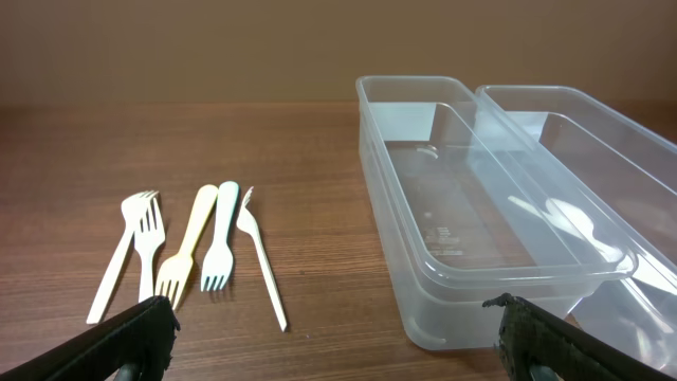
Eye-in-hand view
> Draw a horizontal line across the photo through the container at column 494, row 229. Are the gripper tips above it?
No.
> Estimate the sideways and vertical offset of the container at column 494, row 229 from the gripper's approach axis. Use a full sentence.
Aligning the claw with the container at column 494, row 229 in the gripper's frame takes 16.2 centimetres right and 12.1 centimetres down.
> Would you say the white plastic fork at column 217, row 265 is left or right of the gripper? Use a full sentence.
To line up with the white plastic fork at column 217, row 265, the gripper must shift left.
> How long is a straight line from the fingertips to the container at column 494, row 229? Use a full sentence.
The distance separating the container at column 494, row 229 from the fingertips is 30.9 centimetres.
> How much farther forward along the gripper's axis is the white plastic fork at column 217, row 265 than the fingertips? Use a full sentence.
Looking down the gripper's axis, the fingertips are behind the white plastic fork at column 217, row 265 by 16.9 centimetres.
